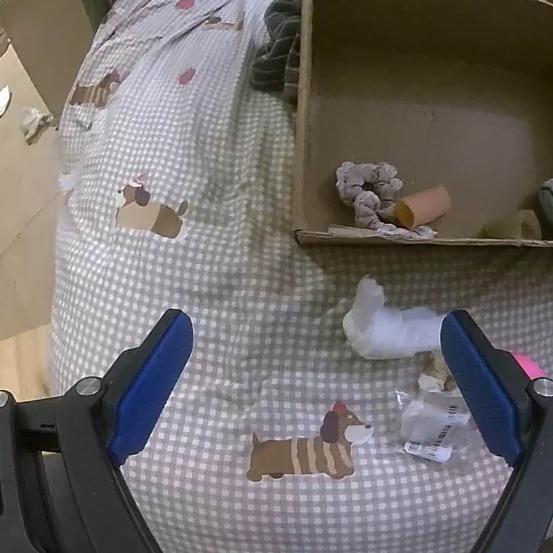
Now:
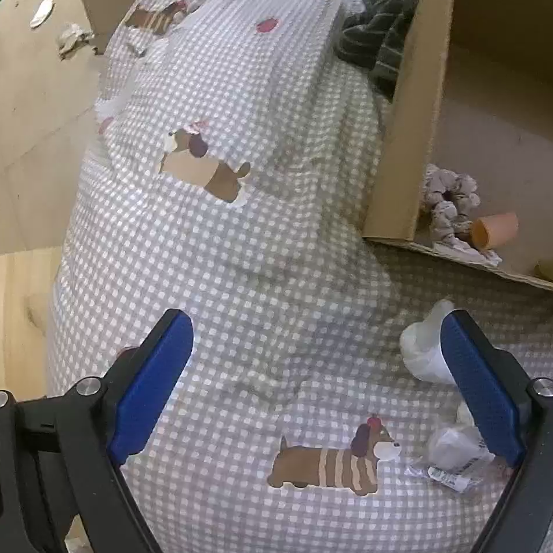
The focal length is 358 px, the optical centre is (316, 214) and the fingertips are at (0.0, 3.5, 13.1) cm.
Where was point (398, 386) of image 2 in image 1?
[356, 371]
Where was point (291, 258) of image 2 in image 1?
[230, 274]
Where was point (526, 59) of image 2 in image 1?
[420, 41]
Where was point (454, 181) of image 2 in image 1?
[372, 172]
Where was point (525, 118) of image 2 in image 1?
[436, 95]
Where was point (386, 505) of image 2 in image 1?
[367, 485]
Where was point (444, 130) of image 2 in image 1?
[356, 128]
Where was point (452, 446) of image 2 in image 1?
[419, 417]
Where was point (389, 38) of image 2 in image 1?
[290, 59]
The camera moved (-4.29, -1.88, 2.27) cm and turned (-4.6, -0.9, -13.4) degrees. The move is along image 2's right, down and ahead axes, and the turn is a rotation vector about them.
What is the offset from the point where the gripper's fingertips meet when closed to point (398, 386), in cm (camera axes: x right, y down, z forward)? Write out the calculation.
In image 1: (356, 371)
Lens distortion: too large to triangulate
Estimated depth: about 19.2 cm
Right of the camera: about 4.9 cm
Down from the camera: about 10.3 cm
From the fingertips = (right, down, depth) - fingertips = (4.9, 10.3, 19.2) - (0.0, 3.5, 13.1) = (4.9, 6.8, 6.1) cm
Is that point where the fingertips would close? no
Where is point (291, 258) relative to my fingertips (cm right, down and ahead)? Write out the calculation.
In image 1: (230, 274)
Lens distortion: small
With the camera's turn undone = (230, 274) rotated by (4.6, 0.9, 13.4) degrees = (228, 224)
Parallax in x = 228 - 291 = -63 px
Pixels from centre = 228 - 316 = -88 px
Depth = (focal length * move right - pixels from centre * move ahead) / parallax = (358 * (-4.29) - (-88) * 2.27) / (-63) = (-1535.82 - (-199.76)) / (-63) = -1336.06 / (-63) = 21.2 cm
Right of the camera = (x - centre x) * depth / focal length = (291 - 316) * 21.2 / 358 = -1.5 cm
Down from the camera = (y - centre y) * depth / focal length = (258 - 214) * 21.2 / 358 = 2.6 cm
From the fingertips = (right, down, depth) - fingertips = (-1.5, 2.6, 21.2) - (0.0, 3.5, 13.1) = (-1.5, -0.9, 8.1) cm
Is that point where the fingertips would close? no
